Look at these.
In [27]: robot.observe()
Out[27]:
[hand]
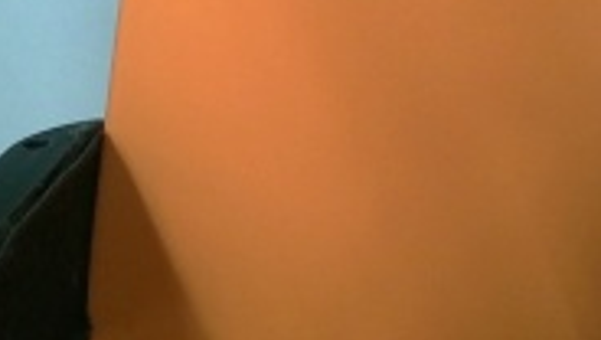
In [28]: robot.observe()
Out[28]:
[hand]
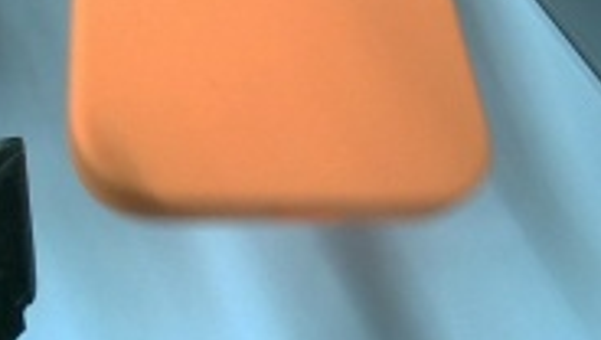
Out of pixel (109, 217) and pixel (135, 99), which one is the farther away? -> pixel (109, 217)
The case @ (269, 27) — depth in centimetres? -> about 12.2 cm
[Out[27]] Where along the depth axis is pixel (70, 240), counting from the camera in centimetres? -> about 7.6 cm
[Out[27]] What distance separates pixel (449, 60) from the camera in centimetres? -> about 8.1 cm
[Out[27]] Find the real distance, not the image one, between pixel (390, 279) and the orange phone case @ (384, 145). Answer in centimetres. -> about 1.5 cm
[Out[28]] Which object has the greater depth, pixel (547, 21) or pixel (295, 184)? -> pixel (547, 21)
